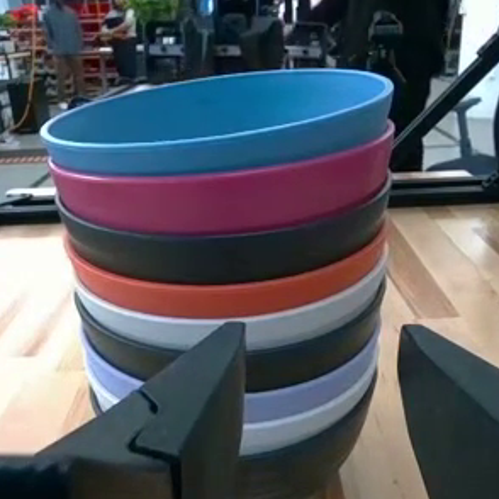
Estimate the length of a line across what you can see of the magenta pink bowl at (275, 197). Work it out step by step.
Physical span ≈ 12.0 cm
Opposite edges: (68, 207), (387, 169)
Span in pixels = sqrt((387 - 68)^2 + (207 - 169)^2) = 321 px
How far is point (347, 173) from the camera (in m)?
0.195
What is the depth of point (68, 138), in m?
0.242
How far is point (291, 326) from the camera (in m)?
0.202
